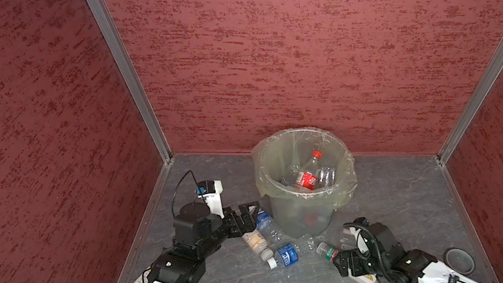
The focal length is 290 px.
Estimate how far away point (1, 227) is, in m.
0.565
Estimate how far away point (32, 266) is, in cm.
63.1
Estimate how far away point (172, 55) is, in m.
0.933
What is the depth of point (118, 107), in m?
0.947
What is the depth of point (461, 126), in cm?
112.8
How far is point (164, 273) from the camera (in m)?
0.528
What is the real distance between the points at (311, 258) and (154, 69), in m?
0.822
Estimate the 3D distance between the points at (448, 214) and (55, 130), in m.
1.218
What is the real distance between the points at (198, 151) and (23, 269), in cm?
74.2
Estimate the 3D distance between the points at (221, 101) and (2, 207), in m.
0.682
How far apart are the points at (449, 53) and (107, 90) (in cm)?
107.4
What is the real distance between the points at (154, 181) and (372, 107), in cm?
92.9
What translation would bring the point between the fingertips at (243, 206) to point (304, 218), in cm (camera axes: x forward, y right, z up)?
18.0, 16.6, -5.5
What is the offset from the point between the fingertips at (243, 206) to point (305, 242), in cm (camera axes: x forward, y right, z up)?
15.6, 17.1, -12.7
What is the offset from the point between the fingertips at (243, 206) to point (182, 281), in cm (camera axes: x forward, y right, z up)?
-24.7, -6.7, -11.4
